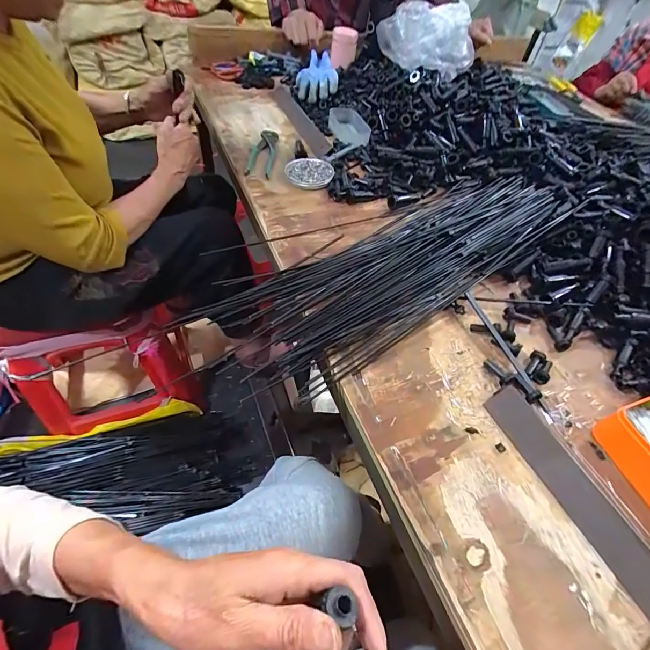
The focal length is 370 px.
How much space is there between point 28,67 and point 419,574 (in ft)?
2.69

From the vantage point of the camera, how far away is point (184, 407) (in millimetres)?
1047

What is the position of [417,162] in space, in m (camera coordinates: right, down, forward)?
(0.180, -0.318, 0.714)

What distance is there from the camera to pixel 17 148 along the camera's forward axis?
474 mm

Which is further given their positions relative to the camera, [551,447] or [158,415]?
[158,415]

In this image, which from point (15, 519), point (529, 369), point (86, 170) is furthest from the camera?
point (86, 170)

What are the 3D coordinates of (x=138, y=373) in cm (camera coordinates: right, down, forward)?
(-60.3, 15.7, 122.8)

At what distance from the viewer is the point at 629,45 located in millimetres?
1124

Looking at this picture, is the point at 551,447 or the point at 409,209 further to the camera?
the point at 409,209

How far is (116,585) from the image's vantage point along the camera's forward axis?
0.24 m

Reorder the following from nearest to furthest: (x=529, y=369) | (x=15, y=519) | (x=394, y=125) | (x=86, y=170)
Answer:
(x=15, y=519) → (x=529, y=369) → (x=86, y=170) → (x=394, y=125)

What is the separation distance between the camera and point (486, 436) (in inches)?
15.95

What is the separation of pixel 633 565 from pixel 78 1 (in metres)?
2.25

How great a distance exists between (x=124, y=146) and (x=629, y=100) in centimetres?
220.1

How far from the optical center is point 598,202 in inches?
23.40

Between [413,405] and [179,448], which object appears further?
[179,448]

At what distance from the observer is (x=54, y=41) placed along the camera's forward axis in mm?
1653

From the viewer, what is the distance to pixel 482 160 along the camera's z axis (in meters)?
0.72

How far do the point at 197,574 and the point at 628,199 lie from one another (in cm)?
76.4

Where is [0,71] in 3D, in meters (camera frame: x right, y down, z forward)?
(-0.409, -0.321, 0.473)

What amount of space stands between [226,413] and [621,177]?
1.10 m

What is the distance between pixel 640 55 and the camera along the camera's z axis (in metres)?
1.12

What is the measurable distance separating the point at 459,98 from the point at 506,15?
1.88 metres
